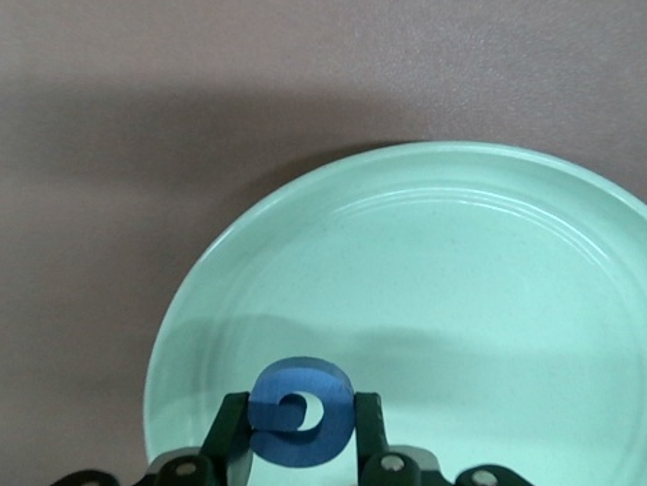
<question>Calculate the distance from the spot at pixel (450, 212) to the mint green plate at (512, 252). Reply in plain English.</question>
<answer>As the crow flies, the spot at pixel (450, 212) to the mint green plate at (512, 252) is 2.6 cm.</answer>
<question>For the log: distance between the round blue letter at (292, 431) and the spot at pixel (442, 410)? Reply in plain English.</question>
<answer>A straight line from the round blue letter at (292, 431) to the spot at pixel (442, 410) would be 7.0 cm long.</answer>
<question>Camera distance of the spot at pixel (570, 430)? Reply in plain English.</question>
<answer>The photo places the spot at pixel (570, 430) at a depth of 19.8 cm.</answer>
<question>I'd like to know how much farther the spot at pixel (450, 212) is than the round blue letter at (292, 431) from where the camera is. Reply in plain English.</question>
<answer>The front-to-back separation from the round blue letter at (292, 431) back to the spot at pixel (450, 212) is 2.5 cm.</answer>
